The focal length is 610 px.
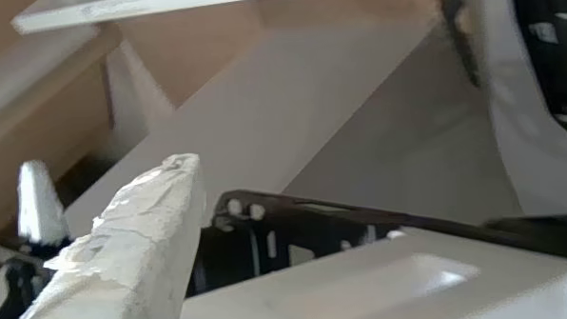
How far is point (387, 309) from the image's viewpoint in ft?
1.082

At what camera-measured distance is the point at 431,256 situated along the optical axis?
40.6 cm

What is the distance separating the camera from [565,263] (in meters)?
0.363

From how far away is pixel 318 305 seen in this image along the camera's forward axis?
349 mm

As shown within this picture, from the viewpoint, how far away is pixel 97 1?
0.574m

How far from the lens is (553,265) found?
36.3 cm

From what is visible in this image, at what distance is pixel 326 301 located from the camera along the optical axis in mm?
354
